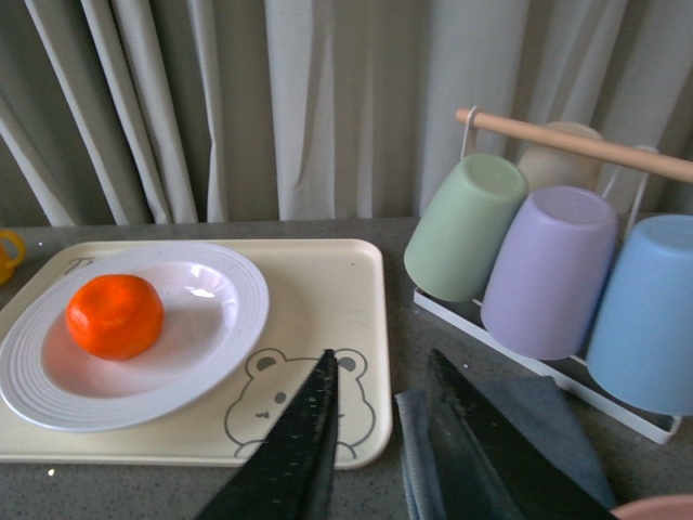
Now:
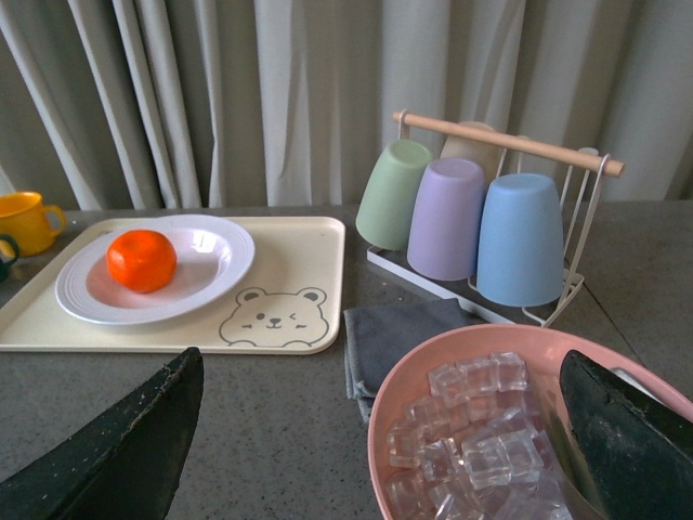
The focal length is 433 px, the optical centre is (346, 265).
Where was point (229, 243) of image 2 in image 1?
[233, 285]
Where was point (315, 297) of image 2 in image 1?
[352, 365]
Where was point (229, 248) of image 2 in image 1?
[234, 293]
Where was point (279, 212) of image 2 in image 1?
[296, 230]
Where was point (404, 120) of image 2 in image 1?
[473, 122]
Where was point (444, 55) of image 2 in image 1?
[519, 28]
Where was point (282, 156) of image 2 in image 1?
[298, 162]
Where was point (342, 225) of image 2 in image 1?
[378, 252]
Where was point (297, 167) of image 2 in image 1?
[317, 175]
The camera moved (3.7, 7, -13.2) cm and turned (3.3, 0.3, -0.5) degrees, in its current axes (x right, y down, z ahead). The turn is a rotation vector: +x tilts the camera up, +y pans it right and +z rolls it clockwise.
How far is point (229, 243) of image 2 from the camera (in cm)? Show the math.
Same point in image 1: (233, 285)
Lens distortion: small
With the camera's turn undone = (233, 285) rotated by (-3.3, -0.3, 0.5) degrees = (230, 309)
Disparity in y = 309 − 243 = 66 px
Pixels from centre = 309 − 265 = 44 px
Depth = (focal length × move down − pixels from centre × move ahead) / disparity = (433 × 7 − 44 × (-13.2)) / 66 = (3031 − (-580.8)) / 66 = 3611.8 / 66 = 54.7 cm
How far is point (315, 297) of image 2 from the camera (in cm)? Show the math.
Same point in image 1: (352, 365)
Lens distortion: small
With the camera's turn undone = (352, 365) rotated by (-3.3, -0.3, 0.5) degrees = (349, 392)
Disparity in y = 392 − 297 = 95 px
Pixels from centre = 392 − 265 = 127 px
Depth = (focal length × move down − pixels from centre × move ahead) / disparity = (433 × 7 − 127 × (-13.2)) / 95 = (3031 − (-1676.4)) / 95 = 4707.4 / 95 = 49.6 cm
